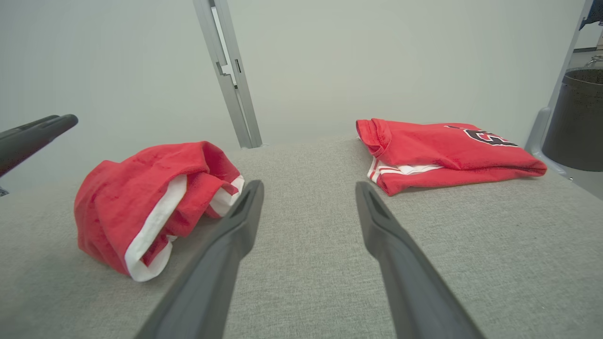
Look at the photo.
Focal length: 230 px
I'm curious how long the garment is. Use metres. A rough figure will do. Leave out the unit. 0.17
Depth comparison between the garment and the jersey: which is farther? jersey
